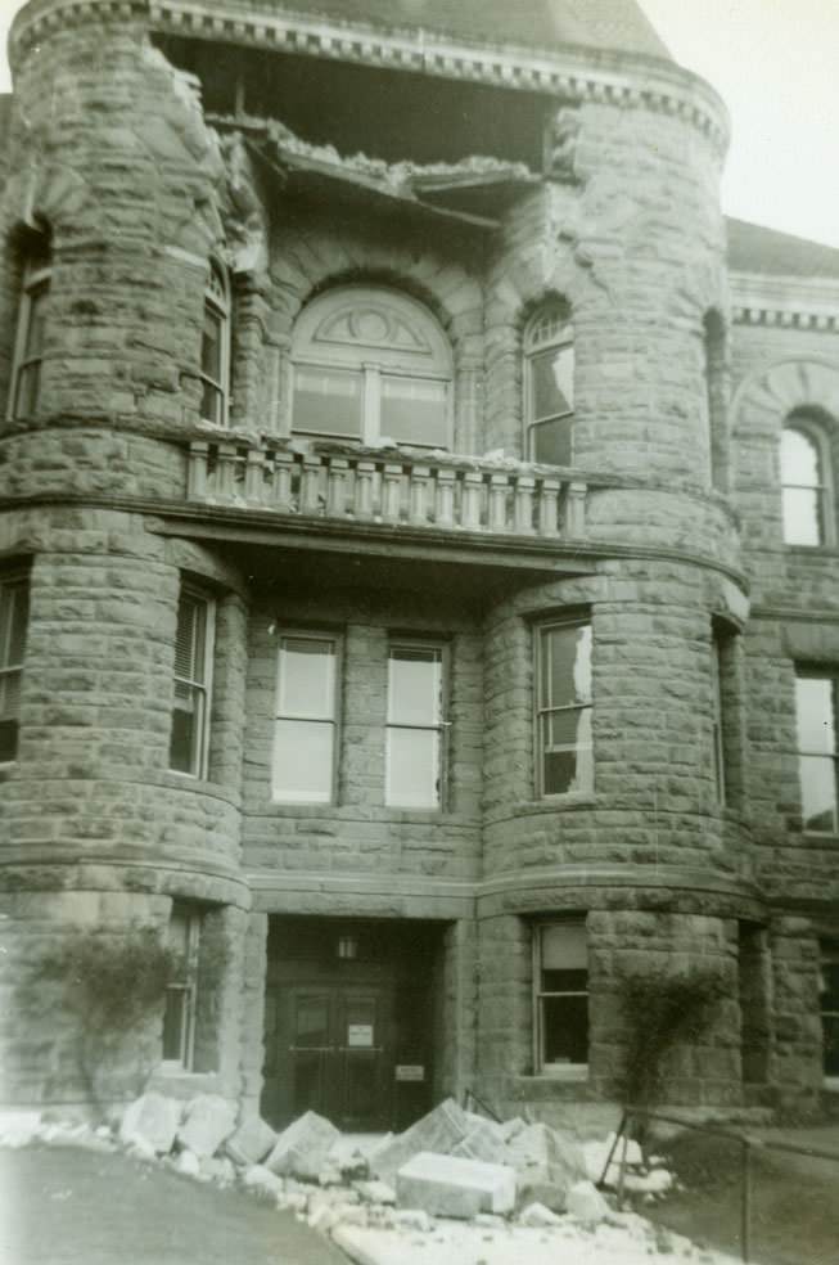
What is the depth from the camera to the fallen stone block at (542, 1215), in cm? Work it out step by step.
Edges: (518, 1215), (562, 1221)
Physical size across the line of sight ≈ 35.1 cm
Apparent size = √((562 − 518)² + (1221 − 1215)²) = 44 px
Focal length ≈ 1610 px
Distance from the camera = focal length × physical size ÷ apparent size = 1610 × 35.1 ÷ 44 = 1284.3 cm
